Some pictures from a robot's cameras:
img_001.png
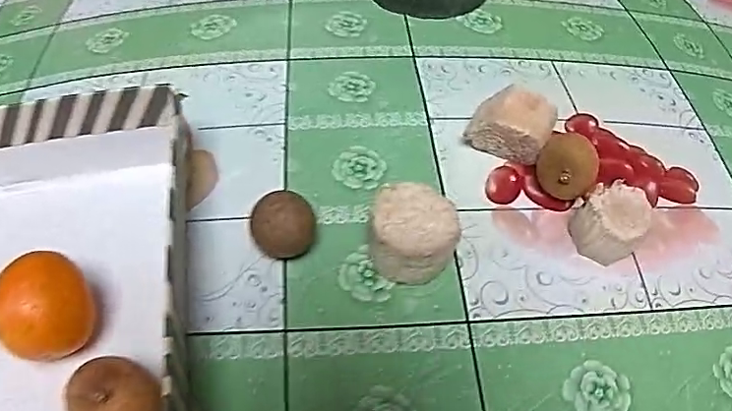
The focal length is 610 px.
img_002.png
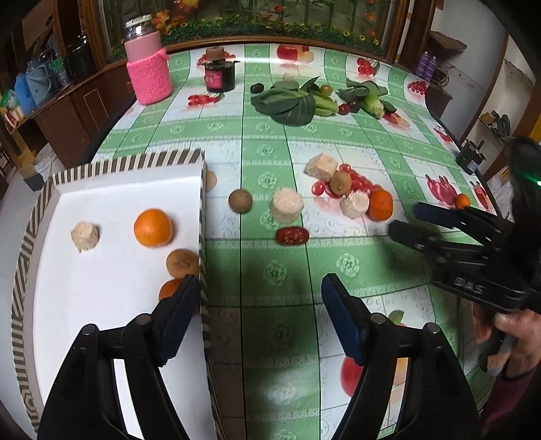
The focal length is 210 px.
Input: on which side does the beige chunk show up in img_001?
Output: Right
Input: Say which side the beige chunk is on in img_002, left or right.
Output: Left
